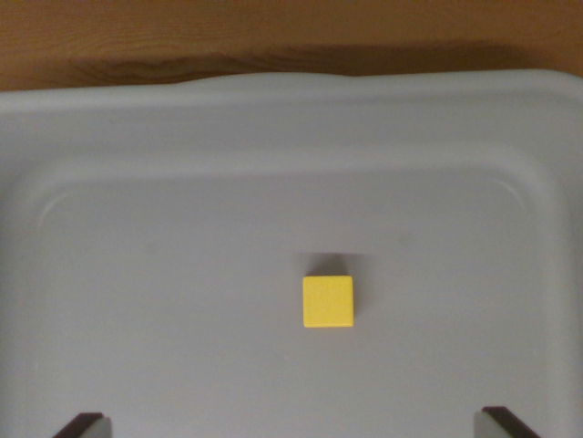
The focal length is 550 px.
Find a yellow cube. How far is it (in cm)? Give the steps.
Location: (329, 298)
Endpoints: (328, 276), (328, 327)
Apparent span = 327 - 276 = 51 px
Actual span ≈ 4.5 cm
Depth = focal length * actual span / apparent span = 550 * 4.5 / 51 = 48.5 cm
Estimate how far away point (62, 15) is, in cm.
56.7
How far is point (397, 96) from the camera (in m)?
0.49
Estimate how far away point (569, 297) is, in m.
0.52
